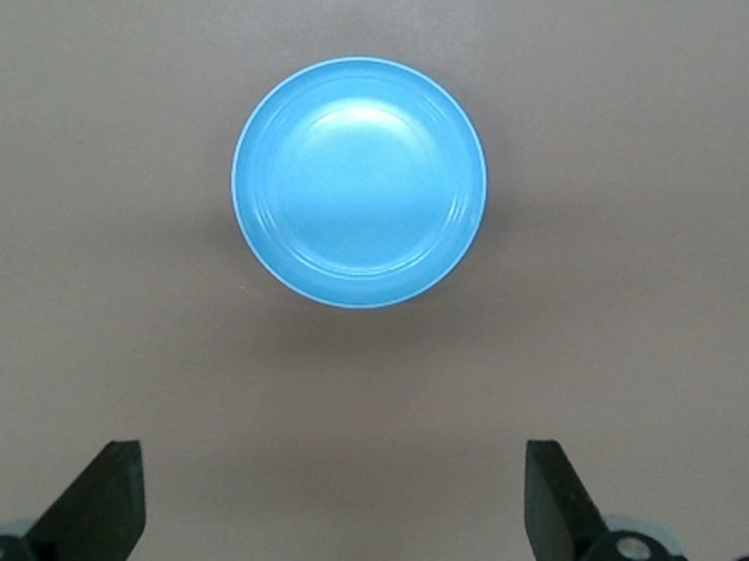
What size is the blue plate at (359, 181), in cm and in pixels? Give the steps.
Real size ≈ 19.7 cm
Edge pixels: (232, 182), (485, 182)
Size in the image = 485 - 232 = 253 px
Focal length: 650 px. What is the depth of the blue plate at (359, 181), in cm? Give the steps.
Distance = focal length × real size / size in the image = 650 × 19.7 / 253 = 50.6 cm
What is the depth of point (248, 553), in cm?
58.7
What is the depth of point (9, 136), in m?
0.52
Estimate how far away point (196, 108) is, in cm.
51.6
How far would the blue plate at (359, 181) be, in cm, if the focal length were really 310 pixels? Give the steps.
Distance = focal length × real size / size in the image = 310 × 19.7 / 253 = 24.1 cm
